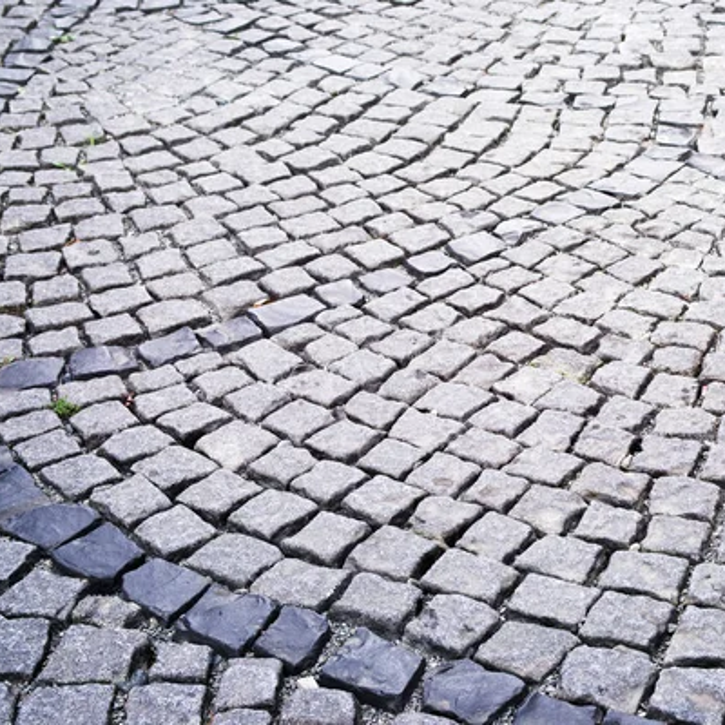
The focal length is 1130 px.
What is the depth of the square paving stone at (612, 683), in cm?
325.4
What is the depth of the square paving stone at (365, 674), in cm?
328.5
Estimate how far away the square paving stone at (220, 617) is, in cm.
344.5
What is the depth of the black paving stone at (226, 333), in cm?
480.5
